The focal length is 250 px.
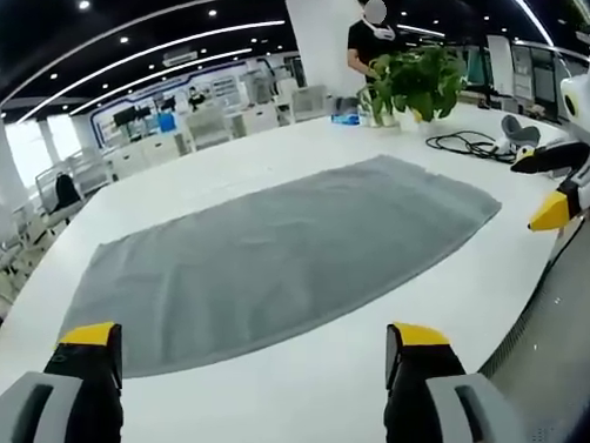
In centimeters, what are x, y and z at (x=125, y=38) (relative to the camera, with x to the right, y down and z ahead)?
(-297.1, -337.7, 280.1)

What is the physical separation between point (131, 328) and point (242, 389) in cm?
16.7

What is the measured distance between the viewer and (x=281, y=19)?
4.45m

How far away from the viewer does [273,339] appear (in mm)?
217

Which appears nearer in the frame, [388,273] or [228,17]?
[388,273]

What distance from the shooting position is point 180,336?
225 millimetres

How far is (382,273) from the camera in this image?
26.8 cm

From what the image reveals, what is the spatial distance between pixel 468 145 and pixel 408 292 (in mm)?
598

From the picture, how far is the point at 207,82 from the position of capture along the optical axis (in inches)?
207.81

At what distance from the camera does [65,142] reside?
406.2cm

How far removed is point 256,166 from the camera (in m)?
0.68

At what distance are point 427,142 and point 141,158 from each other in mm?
2713

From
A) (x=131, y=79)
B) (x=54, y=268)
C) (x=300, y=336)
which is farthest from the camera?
(x=131, y=79)

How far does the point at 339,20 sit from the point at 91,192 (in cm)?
364.5

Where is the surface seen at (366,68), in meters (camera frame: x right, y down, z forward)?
(0.523, -1.040, 1.443)

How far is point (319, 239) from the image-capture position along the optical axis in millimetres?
345

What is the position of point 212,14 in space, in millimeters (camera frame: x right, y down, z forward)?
(-1445, -3979, 3355)

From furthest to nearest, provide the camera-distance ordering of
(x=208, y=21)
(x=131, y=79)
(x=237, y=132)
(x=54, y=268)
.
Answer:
(x=131, y=79) → (x=208, y=21) → (x=237, y=132) → (x=54, y=268)

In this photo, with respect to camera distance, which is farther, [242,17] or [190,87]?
[190,87]

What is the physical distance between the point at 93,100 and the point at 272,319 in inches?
287.12

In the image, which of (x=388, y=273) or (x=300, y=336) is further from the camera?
(x=388, y=273)

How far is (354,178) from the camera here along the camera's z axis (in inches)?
19.79

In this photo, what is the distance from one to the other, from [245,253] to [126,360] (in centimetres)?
21.5
